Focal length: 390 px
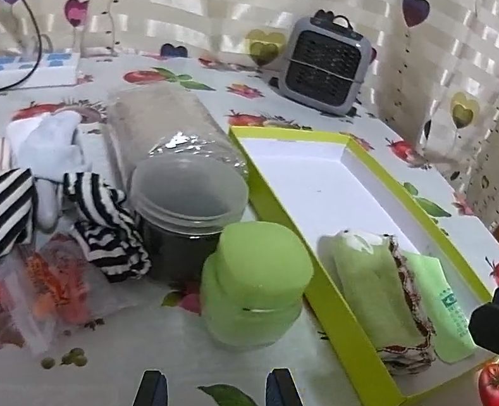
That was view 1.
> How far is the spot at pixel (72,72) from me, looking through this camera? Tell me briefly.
Around 18 inches.
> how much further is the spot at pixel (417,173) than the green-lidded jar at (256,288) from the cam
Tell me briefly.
By about 13 inches.
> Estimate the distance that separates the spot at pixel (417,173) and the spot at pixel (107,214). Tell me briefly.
That's roughly 17 inches.
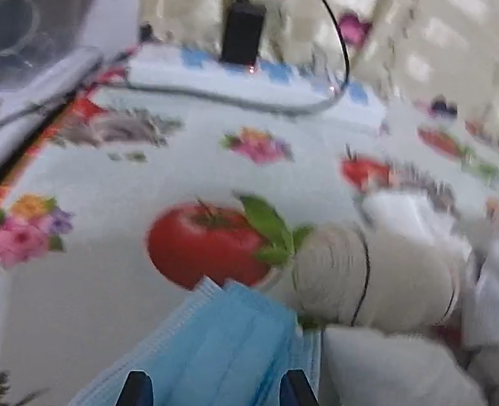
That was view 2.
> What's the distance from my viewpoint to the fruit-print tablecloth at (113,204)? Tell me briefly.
Roughly 9 inches from the viewpoint.
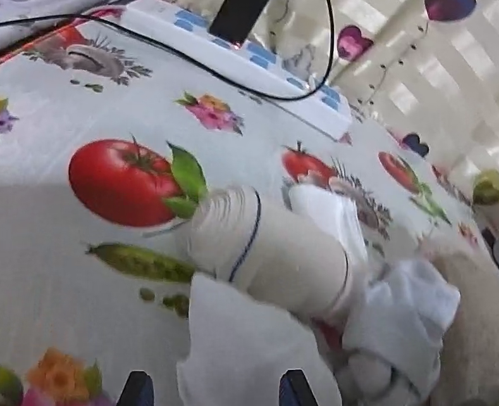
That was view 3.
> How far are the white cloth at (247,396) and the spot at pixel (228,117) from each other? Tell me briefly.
approx 9 inches
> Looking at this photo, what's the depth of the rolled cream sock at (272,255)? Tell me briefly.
Around 7 inches.
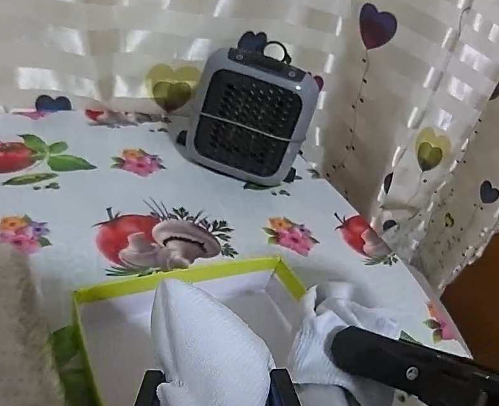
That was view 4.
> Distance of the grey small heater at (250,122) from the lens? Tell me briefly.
The depth is 15 inches.
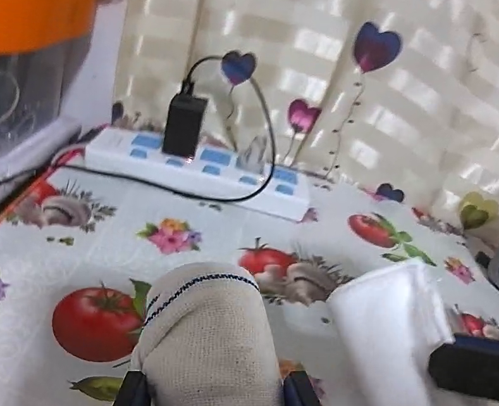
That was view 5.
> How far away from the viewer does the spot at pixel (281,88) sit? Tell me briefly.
I'd say 20 inches.
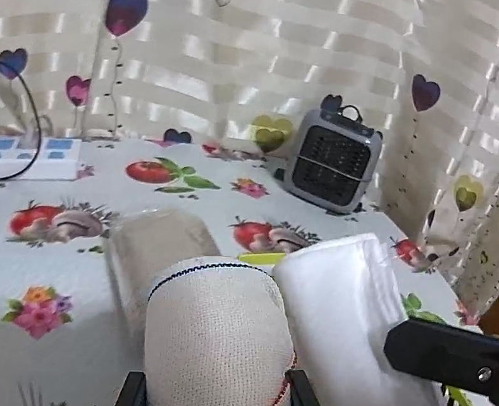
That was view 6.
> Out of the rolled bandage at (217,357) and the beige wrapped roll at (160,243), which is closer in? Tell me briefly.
Closer: the rolled bandage
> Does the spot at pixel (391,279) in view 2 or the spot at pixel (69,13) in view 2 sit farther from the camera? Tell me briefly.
My answer is the spot at pixel (69,13) in view 2.
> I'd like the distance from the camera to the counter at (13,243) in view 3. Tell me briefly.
Somewhere near 6 inches.
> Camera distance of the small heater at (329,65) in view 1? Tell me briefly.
Close to 21 inches.
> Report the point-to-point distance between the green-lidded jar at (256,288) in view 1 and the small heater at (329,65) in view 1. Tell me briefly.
About 18 inches, straight-line.
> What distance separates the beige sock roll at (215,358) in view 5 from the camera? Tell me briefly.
Maybe 4 inches.
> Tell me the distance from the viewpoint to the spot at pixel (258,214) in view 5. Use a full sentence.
The spot at pixel (258,214) in view 5 sits about 17 inches away.
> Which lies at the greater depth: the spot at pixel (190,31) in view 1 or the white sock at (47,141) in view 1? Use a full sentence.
The farther one is the spot at pixel (190,31) in view 1.
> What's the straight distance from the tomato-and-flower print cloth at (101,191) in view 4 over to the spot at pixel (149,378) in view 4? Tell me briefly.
Approximately 11 inches.
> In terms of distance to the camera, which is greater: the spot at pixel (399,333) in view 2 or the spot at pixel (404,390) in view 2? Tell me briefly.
The spot at pixel (399,333) in view 2 sits farther back.
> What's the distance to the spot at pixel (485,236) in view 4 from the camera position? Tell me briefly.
About 31 inches.
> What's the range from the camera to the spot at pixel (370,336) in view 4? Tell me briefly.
It's 6 inches away.
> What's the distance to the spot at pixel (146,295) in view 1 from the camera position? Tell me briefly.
I'd estimate 9 inches.
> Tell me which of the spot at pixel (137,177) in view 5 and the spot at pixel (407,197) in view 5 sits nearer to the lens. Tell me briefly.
I'd say the spot at pixel (137,177) in view 5.
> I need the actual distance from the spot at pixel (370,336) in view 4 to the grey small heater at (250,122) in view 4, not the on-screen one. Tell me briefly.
Just about 11 inches.
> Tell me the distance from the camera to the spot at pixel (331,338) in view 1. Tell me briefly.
I'd estimate 9 inches.
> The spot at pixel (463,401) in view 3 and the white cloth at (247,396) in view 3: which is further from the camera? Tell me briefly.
the spot at pixel (463,401) in view 3
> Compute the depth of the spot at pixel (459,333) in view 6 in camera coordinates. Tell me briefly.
Somewhere near 5 inches.
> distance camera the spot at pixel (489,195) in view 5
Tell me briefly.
21 inches from the camera.
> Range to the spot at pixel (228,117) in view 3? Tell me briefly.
Roughly 12 inches.
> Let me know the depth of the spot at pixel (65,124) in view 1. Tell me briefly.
10 inches from the camera.
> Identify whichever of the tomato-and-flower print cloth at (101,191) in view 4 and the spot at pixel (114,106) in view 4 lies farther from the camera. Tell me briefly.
My answer is the spot at pixel (114,106) in view 4.
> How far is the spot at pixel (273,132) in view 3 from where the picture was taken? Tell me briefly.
It's 13 inches away.
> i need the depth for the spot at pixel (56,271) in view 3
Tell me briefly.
Maybe 6 inches.
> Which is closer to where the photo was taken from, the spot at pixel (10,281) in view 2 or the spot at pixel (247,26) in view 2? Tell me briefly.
Closer: the spot at pixel (10,281) in view 2
